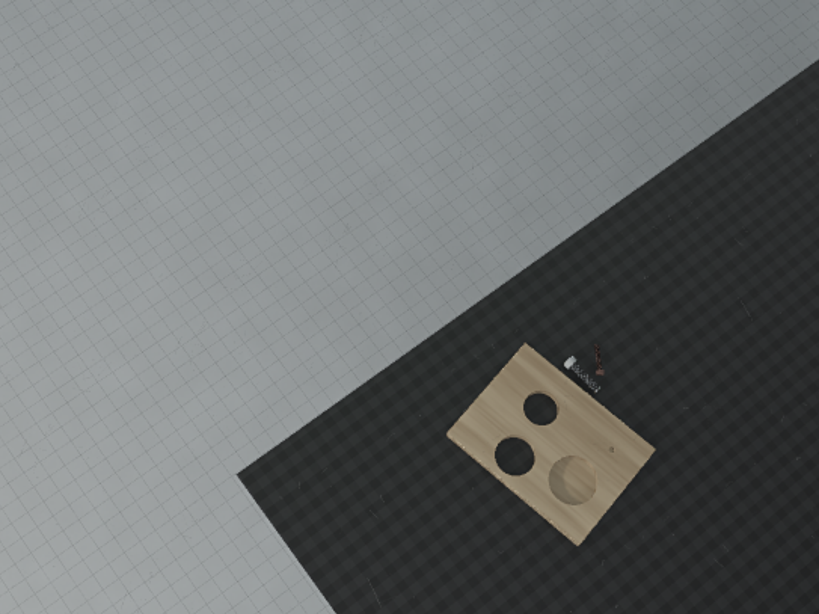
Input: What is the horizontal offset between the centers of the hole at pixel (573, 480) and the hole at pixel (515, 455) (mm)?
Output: 58 millimetres
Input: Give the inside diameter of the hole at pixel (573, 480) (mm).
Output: 46 millimetres
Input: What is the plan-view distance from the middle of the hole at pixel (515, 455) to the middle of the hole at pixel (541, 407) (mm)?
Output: 52 millimetres
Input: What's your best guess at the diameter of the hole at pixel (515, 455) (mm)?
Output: 39 millimetres
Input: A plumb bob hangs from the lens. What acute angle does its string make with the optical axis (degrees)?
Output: 19 degrees
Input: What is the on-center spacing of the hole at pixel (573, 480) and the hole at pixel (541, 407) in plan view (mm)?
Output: 74 millimetres
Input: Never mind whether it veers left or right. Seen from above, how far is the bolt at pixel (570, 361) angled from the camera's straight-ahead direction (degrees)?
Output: 46 degrees
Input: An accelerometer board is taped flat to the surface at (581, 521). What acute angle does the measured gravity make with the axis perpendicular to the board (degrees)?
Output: 0 degrees
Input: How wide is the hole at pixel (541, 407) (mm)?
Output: 34 millimetres
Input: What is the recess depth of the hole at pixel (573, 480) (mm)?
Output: 9 millimetres
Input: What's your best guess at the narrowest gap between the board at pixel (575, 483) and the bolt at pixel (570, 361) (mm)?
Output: 6 millimetres
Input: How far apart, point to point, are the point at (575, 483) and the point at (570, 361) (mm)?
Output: 116 millimetres
